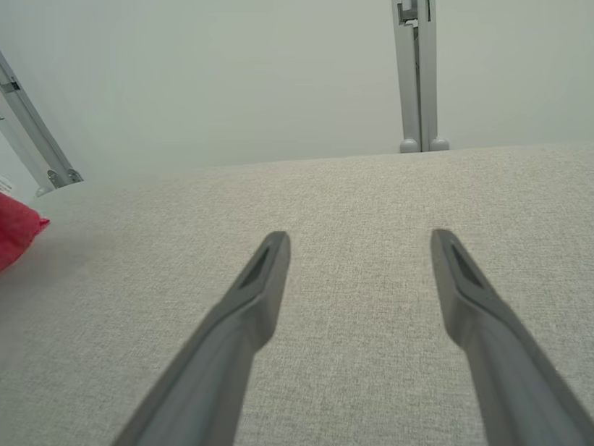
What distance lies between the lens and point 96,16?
0.820 metres

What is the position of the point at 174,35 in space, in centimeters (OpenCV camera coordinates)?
(-26.1, -40.3, 79.3)

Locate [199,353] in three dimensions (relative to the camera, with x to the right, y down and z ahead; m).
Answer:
(-0.018, 0.025, 0.073)

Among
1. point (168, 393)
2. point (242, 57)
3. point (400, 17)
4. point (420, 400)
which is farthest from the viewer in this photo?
point (242, 57)

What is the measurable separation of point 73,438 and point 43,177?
3.306 feet

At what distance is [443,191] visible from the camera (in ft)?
1.086

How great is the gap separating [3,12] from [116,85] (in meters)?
0.301

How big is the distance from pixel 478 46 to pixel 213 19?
53.1cm

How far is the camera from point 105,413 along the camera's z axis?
239 mm

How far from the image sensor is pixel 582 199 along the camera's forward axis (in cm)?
27.5

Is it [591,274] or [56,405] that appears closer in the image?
[591,274]

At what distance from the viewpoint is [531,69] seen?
59.7 centimetres

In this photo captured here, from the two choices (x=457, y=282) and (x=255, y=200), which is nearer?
(x=457, y=282)

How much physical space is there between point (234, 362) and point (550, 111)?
785 millimetres

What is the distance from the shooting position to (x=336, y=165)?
45.3 centimetres

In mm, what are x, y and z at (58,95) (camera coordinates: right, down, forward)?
(-613, -329, 985)

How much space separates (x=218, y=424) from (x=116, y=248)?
0.367 m

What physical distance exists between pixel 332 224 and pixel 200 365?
26.5 centimetres

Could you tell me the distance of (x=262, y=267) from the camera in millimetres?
96

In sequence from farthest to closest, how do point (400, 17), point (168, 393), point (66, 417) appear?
point (400, 17), point (66, 417), point (168, 393)

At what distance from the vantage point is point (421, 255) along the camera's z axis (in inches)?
10.50

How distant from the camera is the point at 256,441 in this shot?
198 millimetres
